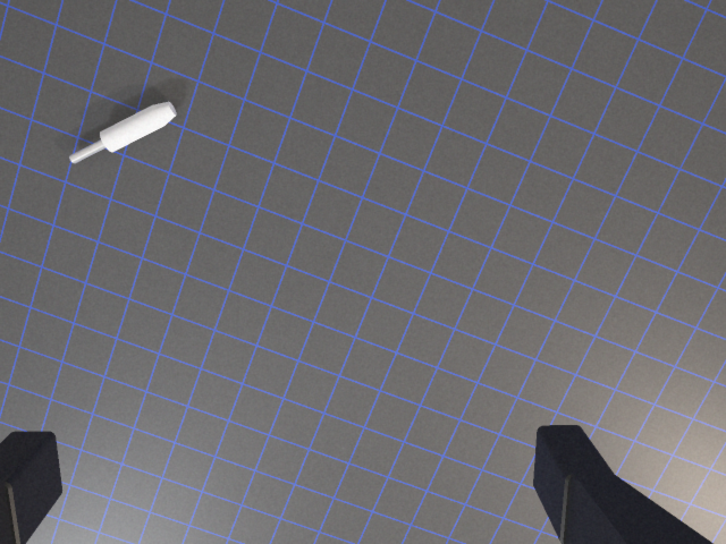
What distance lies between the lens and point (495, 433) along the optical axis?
0.33 metres

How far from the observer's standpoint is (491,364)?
31.9 centimetres

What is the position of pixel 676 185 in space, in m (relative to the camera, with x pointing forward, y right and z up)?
(0.298, 0.139, 0.039)

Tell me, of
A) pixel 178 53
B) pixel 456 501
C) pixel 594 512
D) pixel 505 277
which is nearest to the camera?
pixel 594 512

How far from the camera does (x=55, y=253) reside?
12.10 inches

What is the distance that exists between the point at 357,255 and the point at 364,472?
0.11 metres

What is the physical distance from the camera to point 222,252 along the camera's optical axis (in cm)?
30.7

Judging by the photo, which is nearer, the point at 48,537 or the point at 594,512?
the point at 594,512

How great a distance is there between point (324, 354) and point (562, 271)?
4.61 inches

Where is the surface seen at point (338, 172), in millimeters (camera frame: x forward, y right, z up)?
(297, -11, 44)

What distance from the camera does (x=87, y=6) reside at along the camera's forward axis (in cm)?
28.1

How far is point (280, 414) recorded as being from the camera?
32.6 centimetres

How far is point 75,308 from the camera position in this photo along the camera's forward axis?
31.4 centimetres

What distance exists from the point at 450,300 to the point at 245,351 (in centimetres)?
10.0

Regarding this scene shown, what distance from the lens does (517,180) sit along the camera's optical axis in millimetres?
298

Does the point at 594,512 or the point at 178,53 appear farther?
the point at 178,53

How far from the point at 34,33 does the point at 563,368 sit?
28.0 centimetres
